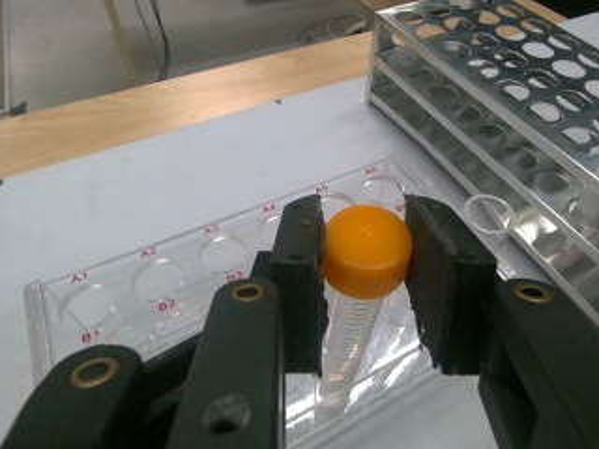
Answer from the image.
How far does the camera sit from the orange cap seen at [367, 251], in inches? -> 3
How far away does point [326, 188] sit from the point where this was shot, in inches? -> 7
Which object lies further away from the lens, point [75, 193] or point [158, 58]? -> point [158, 58]
